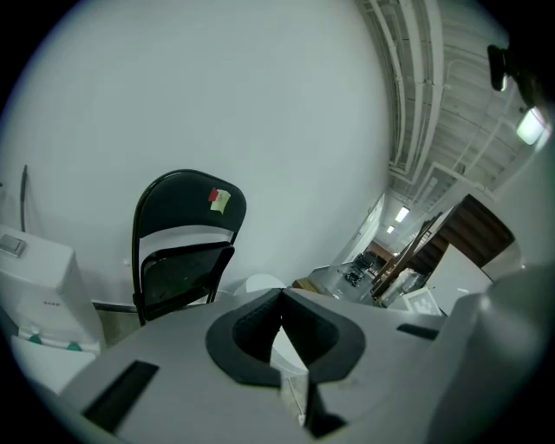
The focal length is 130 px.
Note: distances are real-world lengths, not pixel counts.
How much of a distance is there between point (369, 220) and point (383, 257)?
341.8 centimetres

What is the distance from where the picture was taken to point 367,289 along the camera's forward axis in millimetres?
3129

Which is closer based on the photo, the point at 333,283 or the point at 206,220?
the point at 206,220

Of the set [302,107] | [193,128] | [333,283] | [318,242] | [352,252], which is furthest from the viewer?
[352,252]

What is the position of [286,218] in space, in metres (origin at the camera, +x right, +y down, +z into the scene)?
(0.048, -0.041, 0.893)

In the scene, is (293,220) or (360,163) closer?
(293,220)

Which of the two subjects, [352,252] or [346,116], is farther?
[352,252]

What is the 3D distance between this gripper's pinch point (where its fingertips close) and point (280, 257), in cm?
107.7

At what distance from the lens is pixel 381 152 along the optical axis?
1331 mm

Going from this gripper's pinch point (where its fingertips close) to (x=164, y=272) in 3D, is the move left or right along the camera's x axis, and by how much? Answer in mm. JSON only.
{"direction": "left", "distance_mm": 416}

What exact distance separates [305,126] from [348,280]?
10.911 feet

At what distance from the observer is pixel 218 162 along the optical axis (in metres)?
0.448

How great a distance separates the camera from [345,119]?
0.686 m

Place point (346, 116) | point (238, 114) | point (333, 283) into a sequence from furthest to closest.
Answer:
point (333, 283) > point (346, 116) > point (238, 114)

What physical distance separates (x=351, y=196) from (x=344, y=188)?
0.922 ft

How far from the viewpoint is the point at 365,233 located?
11.074 ft

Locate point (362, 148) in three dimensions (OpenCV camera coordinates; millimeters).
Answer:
(779, -706, 1007)

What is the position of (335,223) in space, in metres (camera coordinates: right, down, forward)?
(0.668, -0.009, 1.506)

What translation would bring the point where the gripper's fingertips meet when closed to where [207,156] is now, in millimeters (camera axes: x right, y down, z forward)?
(-270, -300, 303)

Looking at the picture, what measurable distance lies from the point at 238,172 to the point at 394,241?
6.725 meters

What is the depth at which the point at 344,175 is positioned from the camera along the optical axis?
1057mm

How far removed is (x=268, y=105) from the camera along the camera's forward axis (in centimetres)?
41.8

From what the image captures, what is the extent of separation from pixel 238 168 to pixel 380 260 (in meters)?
6.600

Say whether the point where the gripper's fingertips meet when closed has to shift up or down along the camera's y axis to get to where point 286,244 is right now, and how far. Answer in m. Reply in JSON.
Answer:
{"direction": "down", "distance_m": 0.124}

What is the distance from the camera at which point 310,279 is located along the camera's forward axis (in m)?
2.000

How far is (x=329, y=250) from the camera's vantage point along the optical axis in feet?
6.478

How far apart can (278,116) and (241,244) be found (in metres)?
0.693
